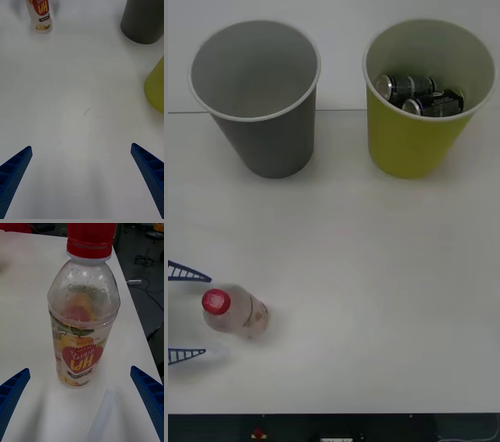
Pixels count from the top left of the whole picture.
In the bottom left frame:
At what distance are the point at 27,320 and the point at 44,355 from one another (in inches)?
4.18

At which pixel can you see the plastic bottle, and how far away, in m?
[79, 355], 0.145 m

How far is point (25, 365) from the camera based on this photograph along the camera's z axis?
0.23 meters

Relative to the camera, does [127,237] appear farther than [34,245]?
Yes

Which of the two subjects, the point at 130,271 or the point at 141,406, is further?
the point at 130,271

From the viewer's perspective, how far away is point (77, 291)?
0.330 feet

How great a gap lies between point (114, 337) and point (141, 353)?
6.1 centimetres

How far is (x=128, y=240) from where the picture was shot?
3541 millimetres

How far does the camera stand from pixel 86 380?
209mm

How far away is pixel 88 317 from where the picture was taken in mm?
109

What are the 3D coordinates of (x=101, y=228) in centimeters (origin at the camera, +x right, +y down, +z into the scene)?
(1.1, -6.0, 7.7)

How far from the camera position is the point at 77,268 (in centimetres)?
9.6

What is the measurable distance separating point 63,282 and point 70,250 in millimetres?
22

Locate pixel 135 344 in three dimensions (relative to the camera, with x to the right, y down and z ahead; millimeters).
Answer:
(115, 23, 282)

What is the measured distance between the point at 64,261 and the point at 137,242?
12.948ft

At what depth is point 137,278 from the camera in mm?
2283

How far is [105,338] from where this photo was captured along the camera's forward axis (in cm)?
14.6

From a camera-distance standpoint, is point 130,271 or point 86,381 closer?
point 86,381
